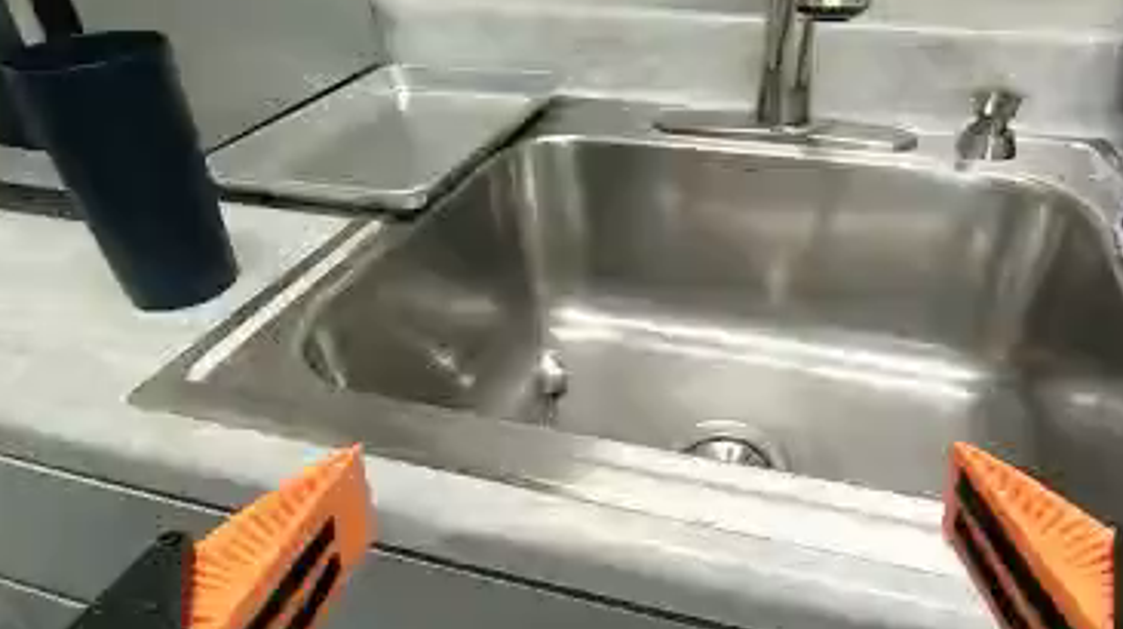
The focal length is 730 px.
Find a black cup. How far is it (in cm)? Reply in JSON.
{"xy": [102, 99], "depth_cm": 41.5}
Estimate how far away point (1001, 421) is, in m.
0.657
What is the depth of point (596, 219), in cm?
78.6
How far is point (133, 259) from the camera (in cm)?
47.4
